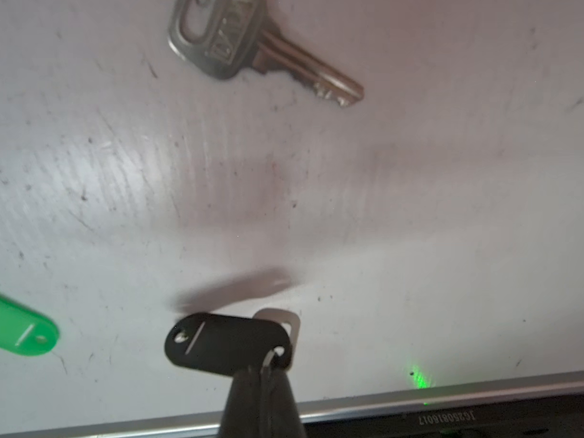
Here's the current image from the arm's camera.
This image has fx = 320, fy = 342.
| farther target (the point at (548, 394), the point at (355, 9)) | the point at (548, 394) |
| the point at (219, 279) compared to the point at (100, 397), nearer | the point at (219, 279) |
| the point at (91, 94) depth from viewpoint | 83 mm |
| the point at (432, 243) or the point at (159, 62) in front | the point at (159, 62) |
| d(the point at (355, 9), the point at (100, 397)) | 186 mm |
| estimated 3D distance, the point at (548, 394) to the point at (91, 94) | 273 mm |
